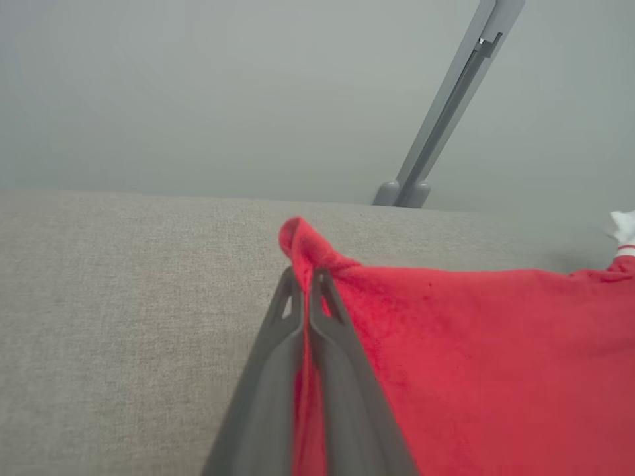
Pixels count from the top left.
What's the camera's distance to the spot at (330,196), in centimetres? 61 centimetres
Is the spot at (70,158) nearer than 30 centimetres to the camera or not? Nope
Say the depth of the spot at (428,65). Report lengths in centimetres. 50 centimetres
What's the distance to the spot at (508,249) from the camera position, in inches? 12 inches
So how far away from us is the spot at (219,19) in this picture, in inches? 15 inches
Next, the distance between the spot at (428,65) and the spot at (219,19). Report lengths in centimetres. 30 centimetres
